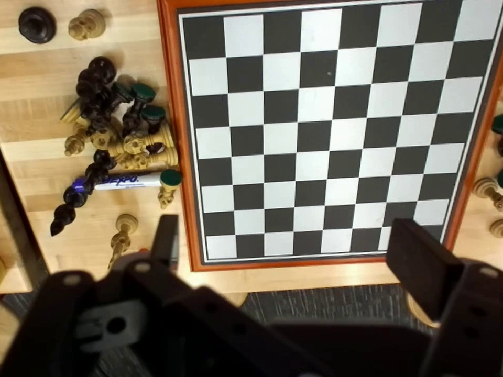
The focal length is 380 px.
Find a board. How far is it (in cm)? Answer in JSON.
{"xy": [331, 95], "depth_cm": 43.4}
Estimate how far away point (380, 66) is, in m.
0.42
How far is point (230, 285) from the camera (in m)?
0.60
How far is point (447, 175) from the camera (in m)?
0.48
